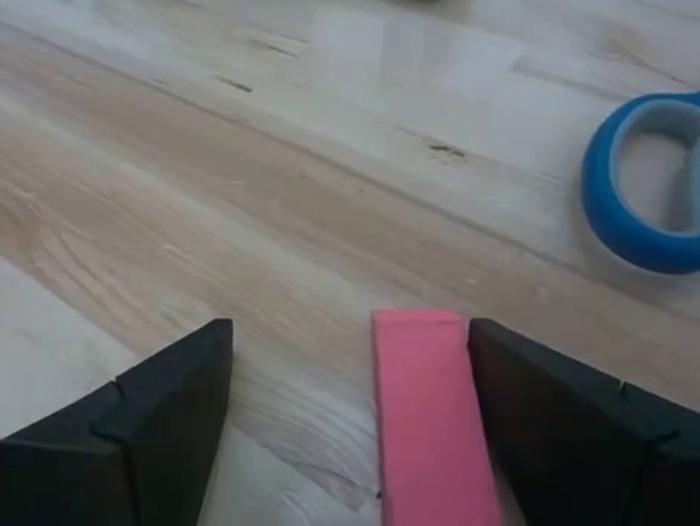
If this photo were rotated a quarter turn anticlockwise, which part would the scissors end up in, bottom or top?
Top
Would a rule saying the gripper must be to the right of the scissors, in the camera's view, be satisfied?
No
